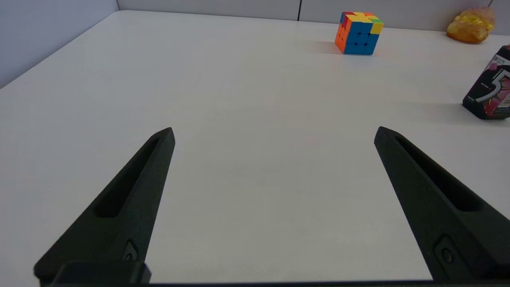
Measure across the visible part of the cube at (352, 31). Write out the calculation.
Actual size ≈ 7.1 cm
Edge pixels: (338, 28), (378, 38)
Apparent size = sqrt((378 - 338)^2 + (38 - 28)^2) = 41 px
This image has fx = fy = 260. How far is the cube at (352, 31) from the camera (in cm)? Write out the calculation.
Distance = focal length * actual size / apparent size = 260 * 7.1 / 41 = 45.0 cm
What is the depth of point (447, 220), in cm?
7.5
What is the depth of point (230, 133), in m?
0.278
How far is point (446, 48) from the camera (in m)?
0.514
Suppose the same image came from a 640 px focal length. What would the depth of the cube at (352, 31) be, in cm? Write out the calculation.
Distance = focal length * actual size / apparent size = 640 * 7.1 / 41 = 110.8 cm
